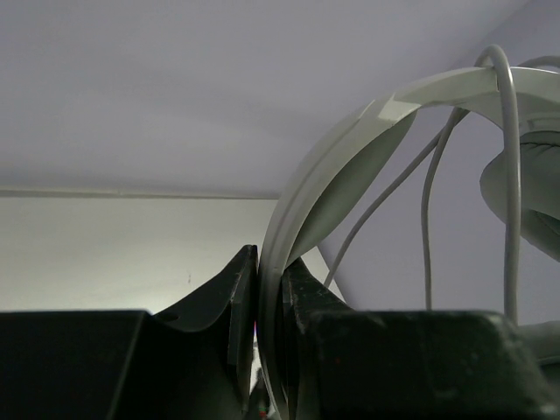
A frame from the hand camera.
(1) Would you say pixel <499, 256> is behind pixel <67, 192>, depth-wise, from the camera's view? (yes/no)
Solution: Yes.
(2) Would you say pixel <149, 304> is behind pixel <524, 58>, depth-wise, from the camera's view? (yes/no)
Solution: No.
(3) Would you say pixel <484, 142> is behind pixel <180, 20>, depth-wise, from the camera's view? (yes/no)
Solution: Yes.
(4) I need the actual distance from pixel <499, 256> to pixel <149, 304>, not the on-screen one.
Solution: The real-world distance between pixel <499, 256> and pixel <149, 304> is approximately 71.7 centimeters.
